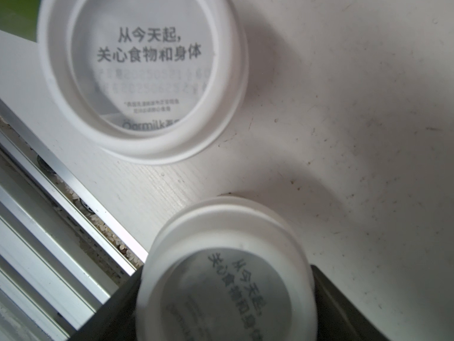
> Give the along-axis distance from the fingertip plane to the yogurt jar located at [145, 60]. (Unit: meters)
0.02
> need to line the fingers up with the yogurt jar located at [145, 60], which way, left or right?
left
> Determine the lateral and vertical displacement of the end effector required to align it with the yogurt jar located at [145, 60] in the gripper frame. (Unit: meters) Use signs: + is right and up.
-0.03, 0.09
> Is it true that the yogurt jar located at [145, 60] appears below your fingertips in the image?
no
